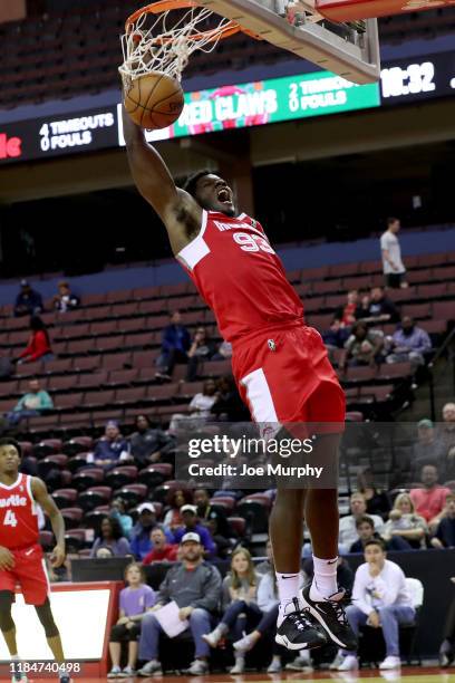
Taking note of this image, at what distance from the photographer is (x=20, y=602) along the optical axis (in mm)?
12422

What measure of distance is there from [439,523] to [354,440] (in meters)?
5.84

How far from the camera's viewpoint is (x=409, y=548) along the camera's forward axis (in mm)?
12164

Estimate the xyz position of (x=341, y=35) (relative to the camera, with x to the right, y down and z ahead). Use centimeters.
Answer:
(60, -162, 689)

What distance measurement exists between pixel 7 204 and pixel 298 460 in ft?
73.7

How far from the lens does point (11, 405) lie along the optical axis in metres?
20.8

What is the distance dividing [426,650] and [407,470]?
4.44m

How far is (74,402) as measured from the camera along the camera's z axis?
2019 cm

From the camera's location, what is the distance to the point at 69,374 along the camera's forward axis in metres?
21.3

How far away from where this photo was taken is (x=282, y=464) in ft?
18.0

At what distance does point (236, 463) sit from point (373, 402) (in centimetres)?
1018

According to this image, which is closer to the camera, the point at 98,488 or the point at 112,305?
the point at 98,488

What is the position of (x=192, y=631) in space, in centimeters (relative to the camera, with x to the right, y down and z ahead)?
(-32, 266, 1200)

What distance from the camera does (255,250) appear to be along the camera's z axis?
19.1 ft

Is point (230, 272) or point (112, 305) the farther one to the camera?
point (112, 305)

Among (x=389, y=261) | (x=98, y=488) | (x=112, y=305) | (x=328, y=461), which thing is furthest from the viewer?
(x=112, y=305)

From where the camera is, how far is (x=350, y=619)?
11.5m

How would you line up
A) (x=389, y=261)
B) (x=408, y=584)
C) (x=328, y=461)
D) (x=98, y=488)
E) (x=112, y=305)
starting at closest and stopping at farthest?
(x=328, y=461)
(x=408, y=584)
(x=98, y=488)
(x=389, y=261)
(x=112, y=305)

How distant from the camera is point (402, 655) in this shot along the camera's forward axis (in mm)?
11711

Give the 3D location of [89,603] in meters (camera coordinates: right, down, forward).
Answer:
(-1.29, 2.46, 12.27)

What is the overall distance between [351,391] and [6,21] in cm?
1403

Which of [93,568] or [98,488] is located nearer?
[93,568]

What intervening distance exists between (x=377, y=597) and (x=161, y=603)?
2.10m
